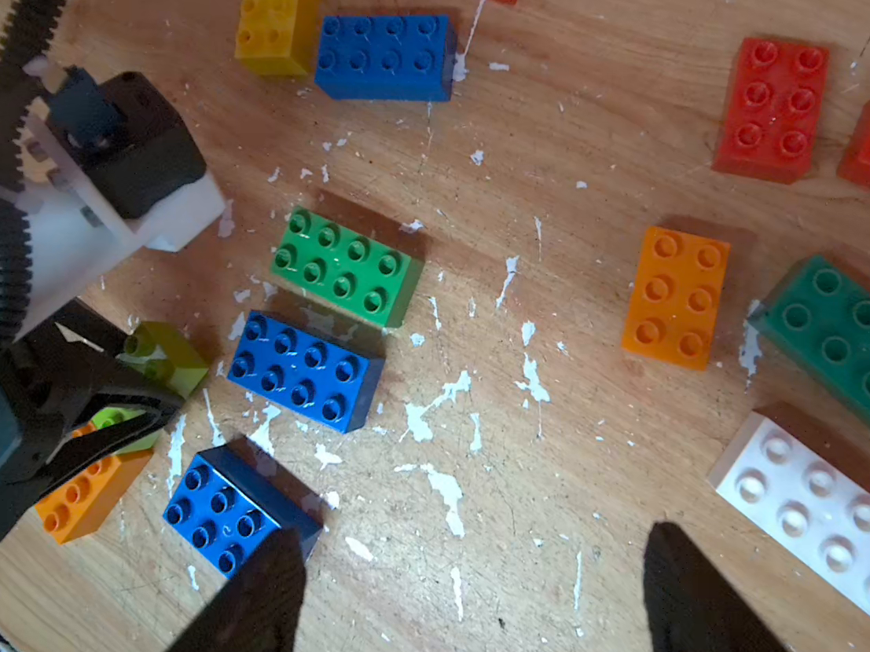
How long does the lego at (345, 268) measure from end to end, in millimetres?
Approximately 67 millimetres.
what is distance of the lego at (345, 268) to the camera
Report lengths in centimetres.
Approximately 23.9 centimetres.
